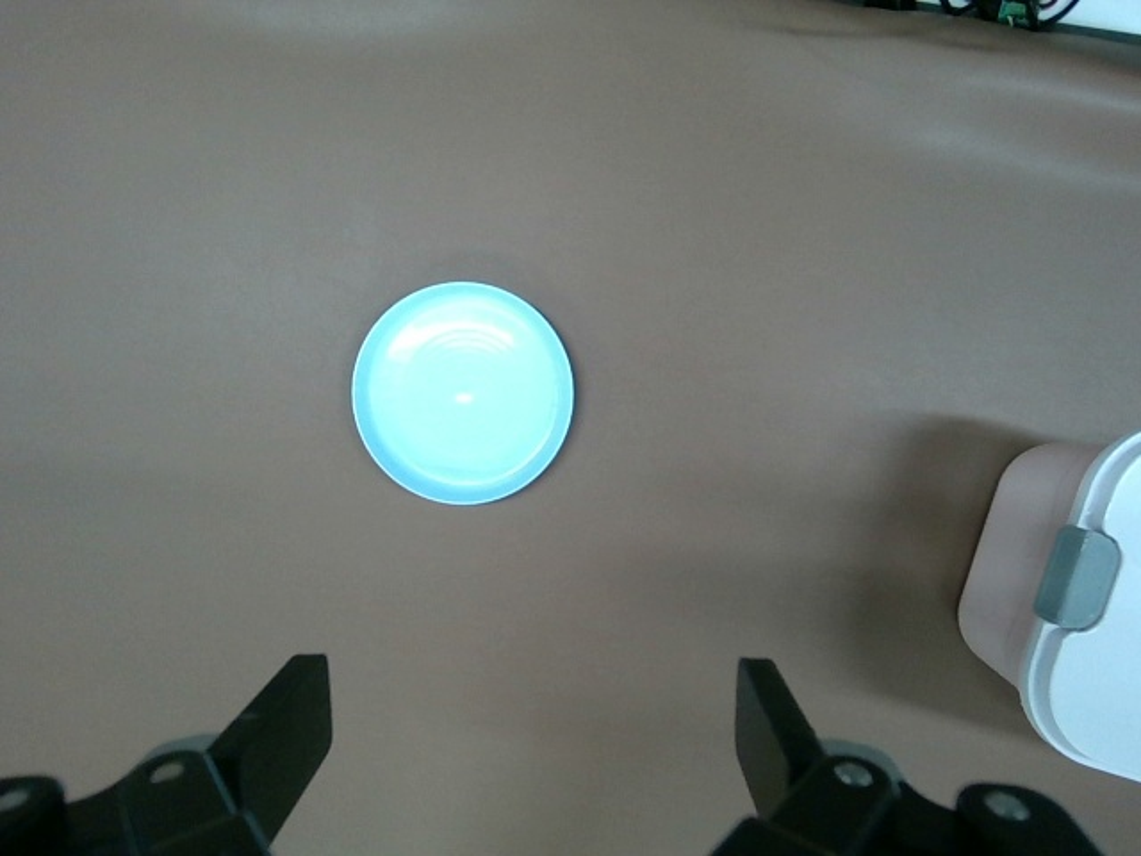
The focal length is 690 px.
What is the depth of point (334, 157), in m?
0.584
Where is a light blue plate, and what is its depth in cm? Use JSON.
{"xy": [460, 375], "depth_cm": 58.8}
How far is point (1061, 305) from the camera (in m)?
0.585
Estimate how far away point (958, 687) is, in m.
0.608
